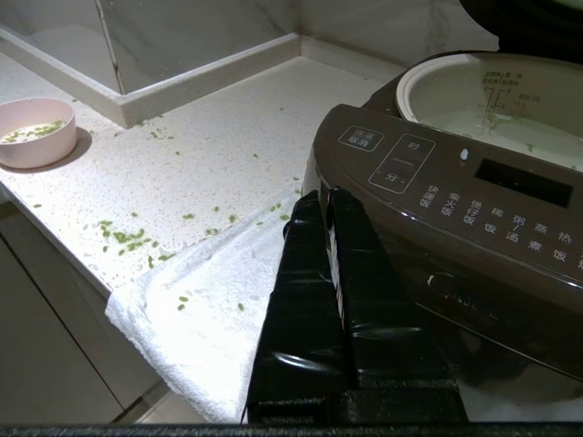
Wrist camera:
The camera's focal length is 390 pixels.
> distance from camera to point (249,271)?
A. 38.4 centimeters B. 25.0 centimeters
A
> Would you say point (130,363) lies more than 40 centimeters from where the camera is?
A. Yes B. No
A
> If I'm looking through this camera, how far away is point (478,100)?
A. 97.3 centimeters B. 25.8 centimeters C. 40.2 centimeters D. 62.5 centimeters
C
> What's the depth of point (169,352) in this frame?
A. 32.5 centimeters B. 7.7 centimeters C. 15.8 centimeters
A
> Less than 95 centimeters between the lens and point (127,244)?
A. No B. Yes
B
